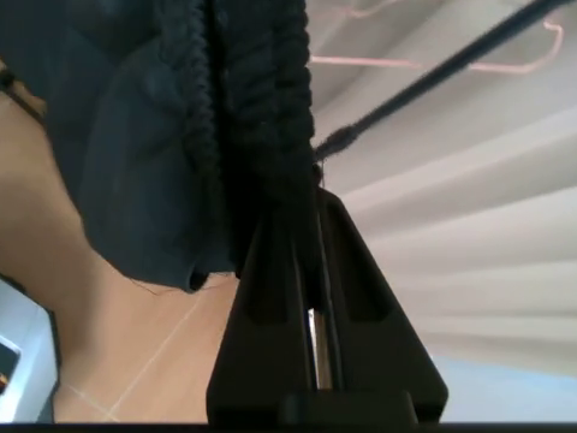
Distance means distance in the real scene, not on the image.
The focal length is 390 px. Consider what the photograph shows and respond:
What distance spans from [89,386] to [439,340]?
115.8 centimetres

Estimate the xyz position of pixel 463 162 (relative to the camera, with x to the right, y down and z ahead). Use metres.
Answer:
(0.346, -0.107, 0.785)

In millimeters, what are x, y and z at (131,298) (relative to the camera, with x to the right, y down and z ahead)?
(-464, 242, 1126)

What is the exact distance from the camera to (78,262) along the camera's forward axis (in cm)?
107.8

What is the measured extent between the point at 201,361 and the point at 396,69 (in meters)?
0.972

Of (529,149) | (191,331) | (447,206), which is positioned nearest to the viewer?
(529,149)

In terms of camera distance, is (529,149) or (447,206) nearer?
(529,149)

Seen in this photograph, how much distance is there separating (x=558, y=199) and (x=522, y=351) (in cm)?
66.0

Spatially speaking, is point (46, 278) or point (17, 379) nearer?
point (17, 379)

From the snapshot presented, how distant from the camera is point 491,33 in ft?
1.229

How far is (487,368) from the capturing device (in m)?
1.279

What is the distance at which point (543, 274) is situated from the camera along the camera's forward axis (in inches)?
35.28

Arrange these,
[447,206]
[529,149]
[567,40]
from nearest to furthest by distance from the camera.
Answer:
[567,40], [529,149], [447,206]

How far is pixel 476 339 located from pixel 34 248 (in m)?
1.370

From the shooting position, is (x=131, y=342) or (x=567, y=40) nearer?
(x=567, y=40)

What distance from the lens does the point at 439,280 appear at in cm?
116.4

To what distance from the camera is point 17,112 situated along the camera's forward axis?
43.13 inches

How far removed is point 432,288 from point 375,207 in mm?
356

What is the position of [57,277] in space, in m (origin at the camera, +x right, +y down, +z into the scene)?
(-0.641, 0.168, 1.044)

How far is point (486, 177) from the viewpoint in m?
0.784

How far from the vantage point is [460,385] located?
1.291 metres

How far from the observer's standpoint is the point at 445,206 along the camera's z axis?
35.77 inches

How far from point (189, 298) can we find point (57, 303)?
14.54 inches
